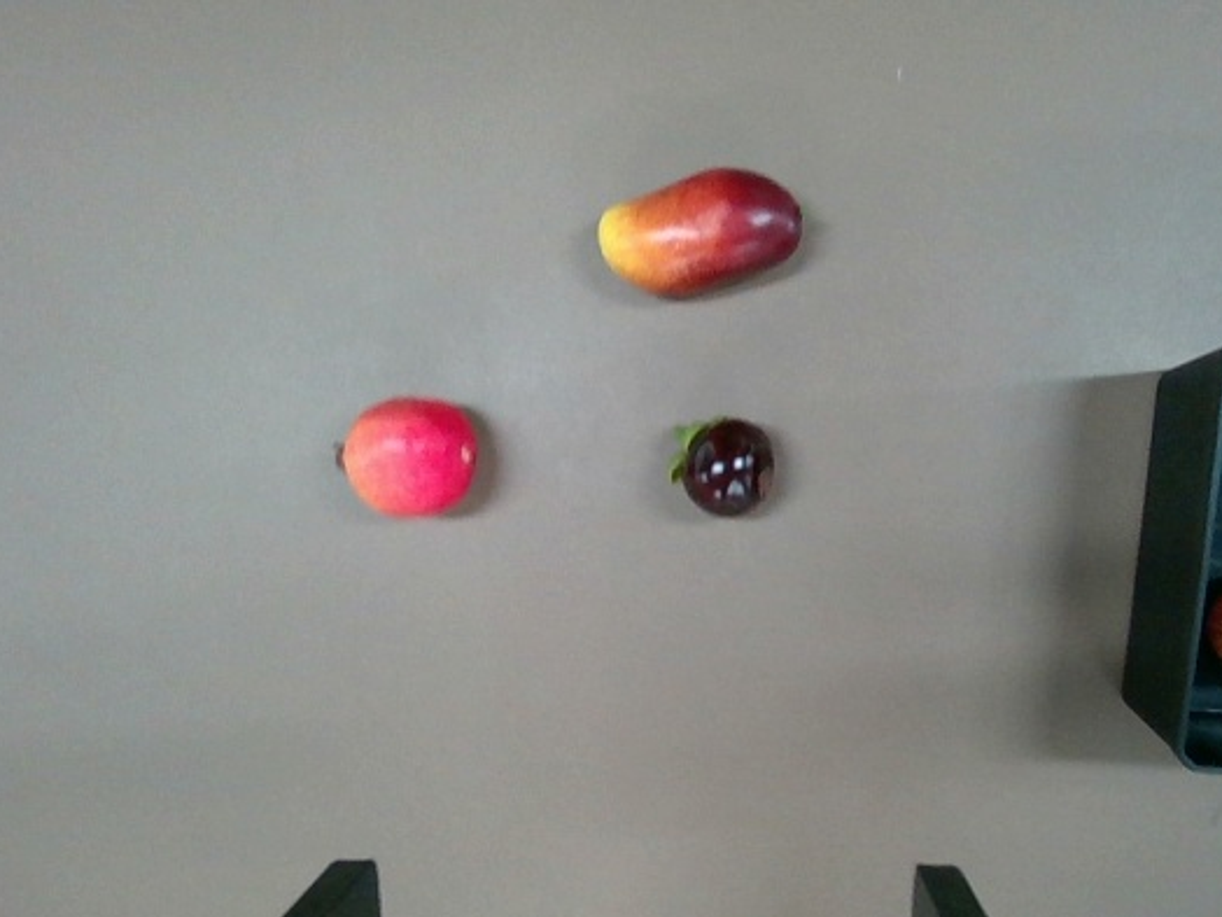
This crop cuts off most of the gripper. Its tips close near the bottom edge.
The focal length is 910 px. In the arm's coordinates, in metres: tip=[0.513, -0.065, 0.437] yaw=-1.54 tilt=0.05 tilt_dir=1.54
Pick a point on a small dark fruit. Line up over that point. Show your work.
Small dark fruit: pixel (724, 465)
Going straight down, the gripper lands at: (721, 606)
Error right in the picture ≈ 0.005 m
Error up in the picture ≈ 0.092 m
Picture right, in the arm's axes = (cos(yaw), sin(yaw)) = (cos(-1.54), sin(-1.54)) = (0.031, -1.000)
Picture up, in the arm's axes = (-sin(yaw), cos(yaw)) = (1.000, 0.031)
Move = error right × picture right + error up × picture up = 0.005 × (0.031, -1.000) + 0.092 × (1.000, 0.031) = (0.092, -0.002) m
New position = tip + move = (0.513, -0.065) + (0.092, -0.002) = (0.605, -0.067) m
Length of the move = √(0.092² + (-0.002)²) = 0.092 m
Lined up already (within 0.02 m)? 0.092 ≥ 0.02, so no
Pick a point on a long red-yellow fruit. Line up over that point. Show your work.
Long red-yellow fruit: pixel (724, 222)
Going straight down, the gripper lands at: (721, 606)
Error right in the picture ≈ 0.008 m
Error up in the picture ≈ 0.231 m
Picture right, in the arm's axes = (cos(yaw), sin(yaw)) = (cos(-1.54), sin(-1.54)) = (0.031, -1.000)
Picture up, in the arm's axes = (-sin(yaw), cos(yaw)) = (1.000, 0.031)
Move = error right × picture right + error up × picture up = 0.008 × (0.031, -1.000) + 0.231 × (1.000, 0.031) = (0.231, -0.001) m
New position = tip + move = (0.513, -0.065) + (0.231, -0.001) = (0.744, -0.066) m
Length of the move = √(0.231² + (-0.001)²) = 0.231 m
Lined up already (within 0.02 m)? 0.231 ≥ 0.02, so no
